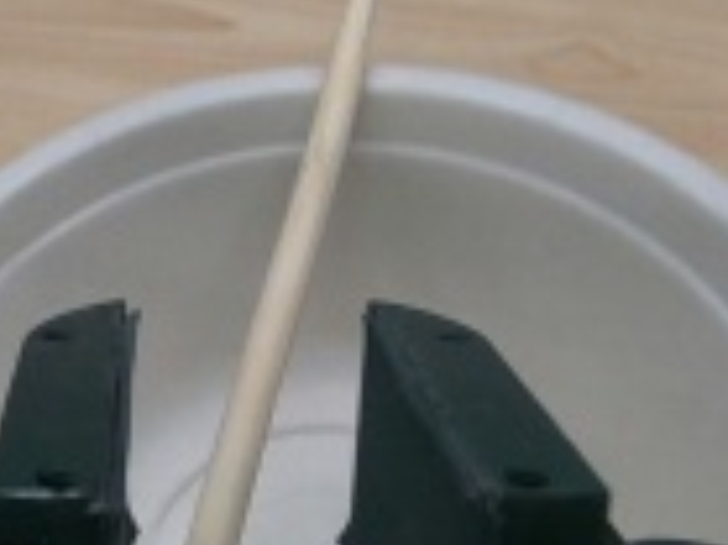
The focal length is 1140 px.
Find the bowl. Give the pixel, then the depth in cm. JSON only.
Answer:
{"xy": [714, 327], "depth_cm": 16.1}

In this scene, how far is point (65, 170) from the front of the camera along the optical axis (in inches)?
6.49

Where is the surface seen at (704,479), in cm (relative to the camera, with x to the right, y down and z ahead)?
(4.4, 2.8, 16.2)

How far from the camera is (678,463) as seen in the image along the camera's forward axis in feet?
0.543

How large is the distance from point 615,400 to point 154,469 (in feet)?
0.238

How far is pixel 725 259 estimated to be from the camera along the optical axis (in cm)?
16.1

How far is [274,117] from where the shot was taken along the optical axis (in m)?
0.176

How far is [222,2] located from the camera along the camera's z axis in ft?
0.868

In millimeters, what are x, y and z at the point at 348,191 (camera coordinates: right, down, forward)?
(-3, -13, 183)

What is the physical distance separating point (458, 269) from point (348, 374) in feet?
0.089

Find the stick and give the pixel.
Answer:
(274, 348)

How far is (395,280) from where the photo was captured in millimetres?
190

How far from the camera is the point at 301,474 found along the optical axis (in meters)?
0.190

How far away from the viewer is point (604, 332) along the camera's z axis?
175mm

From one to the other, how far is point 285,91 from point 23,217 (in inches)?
1.73
